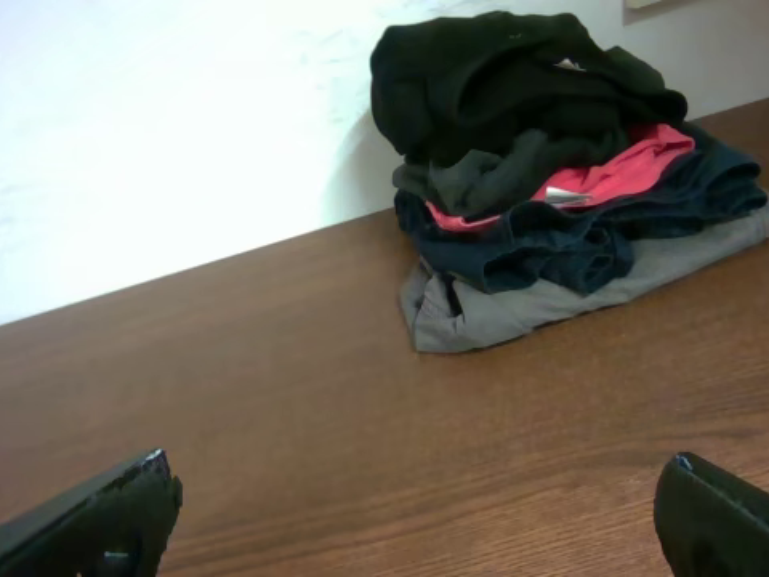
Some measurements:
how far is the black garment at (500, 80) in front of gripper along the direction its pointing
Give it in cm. Still 33.5 centimeters.
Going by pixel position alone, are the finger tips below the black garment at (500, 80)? Yes.
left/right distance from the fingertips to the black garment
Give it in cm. Approximately 6.0 centimeters to the right.
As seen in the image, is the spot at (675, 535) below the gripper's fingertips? Yes.
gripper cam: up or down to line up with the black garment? Up, as the camera sees it.
